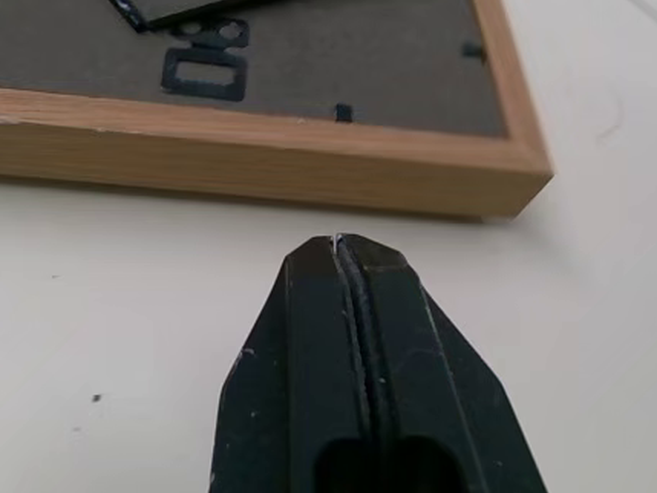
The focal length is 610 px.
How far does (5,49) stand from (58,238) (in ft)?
0.147

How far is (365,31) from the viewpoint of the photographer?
15.9cm

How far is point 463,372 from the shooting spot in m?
0.070

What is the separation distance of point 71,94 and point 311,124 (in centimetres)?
5.4

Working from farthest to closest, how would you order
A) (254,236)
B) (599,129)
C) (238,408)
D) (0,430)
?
1. (599,129)
2. (254,236)
3. (0,430)
4. (238,408)

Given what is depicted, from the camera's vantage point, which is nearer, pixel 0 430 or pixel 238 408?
pixel 238 408

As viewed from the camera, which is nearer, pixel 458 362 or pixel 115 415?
pixel 458 362

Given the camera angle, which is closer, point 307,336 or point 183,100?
point 307,336

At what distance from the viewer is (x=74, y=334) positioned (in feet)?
0.411

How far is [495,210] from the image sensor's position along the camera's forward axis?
0.517ft

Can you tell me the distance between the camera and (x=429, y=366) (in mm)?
66

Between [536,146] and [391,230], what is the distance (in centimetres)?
4.1

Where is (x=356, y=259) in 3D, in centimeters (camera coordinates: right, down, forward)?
(0.3, 0.2, 7.9)

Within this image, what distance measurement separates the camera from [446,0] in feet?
0.571

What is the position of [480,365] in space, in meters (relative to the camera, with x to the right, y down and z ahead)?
(0.017, 0.013, 0.072)

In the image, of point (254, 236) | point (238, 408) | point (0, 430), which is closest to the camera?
point (238, 408)

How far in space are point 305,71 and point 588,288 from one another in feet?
0.304

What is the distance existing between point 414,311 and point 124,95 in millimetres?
90

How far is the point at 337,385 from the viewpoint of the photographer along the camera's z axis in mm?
63

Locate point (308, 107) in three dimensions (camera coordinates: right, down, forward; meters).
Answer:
(-0.005, -0.033, 0.140)

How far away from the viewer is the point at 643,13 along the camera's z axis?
239 millimetres

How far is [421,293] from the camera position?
0.075 m
